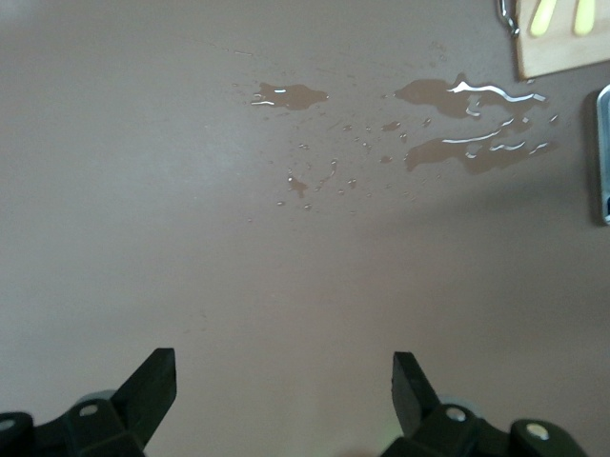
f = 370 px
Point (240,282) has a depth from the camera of 624 mm.
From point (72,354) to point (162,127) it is 451 mm.
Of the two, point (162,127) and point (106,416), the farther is point (162,127).
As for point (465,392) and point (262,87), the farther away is point (465,392).
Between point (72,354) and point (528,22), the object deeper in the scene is point (72,354).
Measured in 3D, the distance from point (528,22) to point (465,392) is 588 mm.
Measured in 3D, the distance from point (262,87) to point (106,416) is 524 mm.
